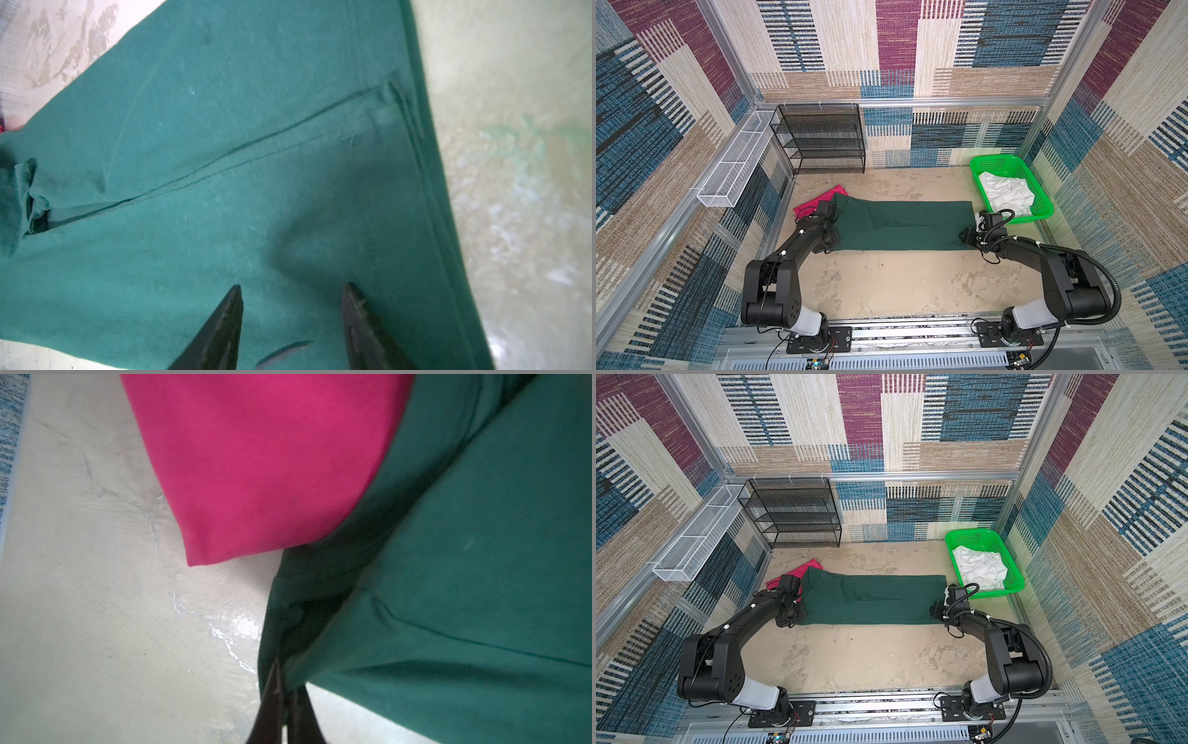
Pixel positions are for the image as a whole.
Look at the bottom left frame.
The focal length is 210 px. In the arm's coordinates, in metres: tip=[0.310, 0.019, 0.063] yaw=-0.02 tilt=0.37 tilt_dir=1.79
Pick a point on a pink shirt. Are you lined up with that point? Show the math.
Pink shirt: pixel (262, 463)
Where the gripper would land: (291, 621)
Gap right in the image ≈ -0.010 m
Gap up in the image ≈ 0.087 m
Image right, in the arm's axes = (cos(yaw), sin(yaw)) = (cos(-0.02), sin(-0.02)) = (1.000, -0.020)
Image up, in the arm's axes = (-sin(yaw), cos(yaw)) = (0.020, 1.000)
Move = gap right · image right + gap up · image up = -0.010 · (1.000, -0.020) + 0.087 · (0.020, 1.000) = (-0.008, 0.087) m
Goal = tip + move = (0.310, 0.019) + (-0.008, 0.087) = (0.302, 0.106) m
Distance to move = √((-0.008)² + 0.087²) = 0.087 m
Lined up (within 0.02 m)? 0.087 ≥ 0.02, so no
